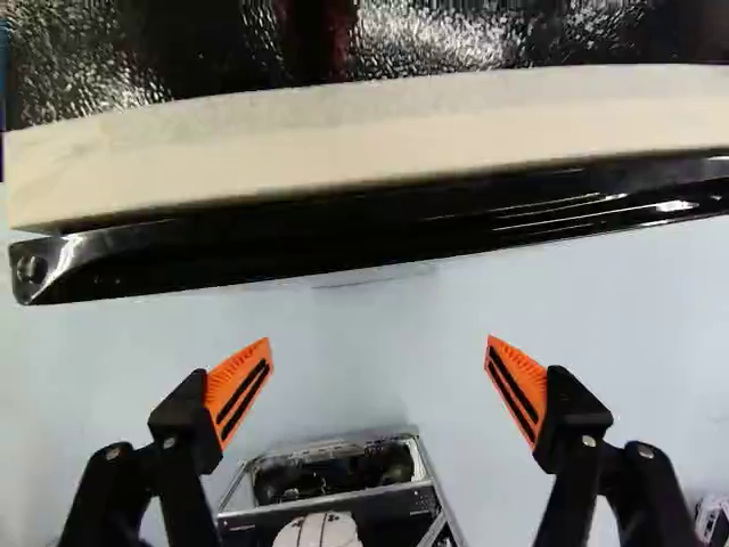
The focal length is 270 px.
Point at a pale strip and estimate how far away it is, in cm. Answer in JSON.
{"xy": [377, 133], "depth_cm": 14.1}
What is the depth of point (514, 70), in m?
0.148
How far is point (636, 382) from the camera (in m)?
1.003
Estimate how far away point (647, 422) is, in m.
1.005
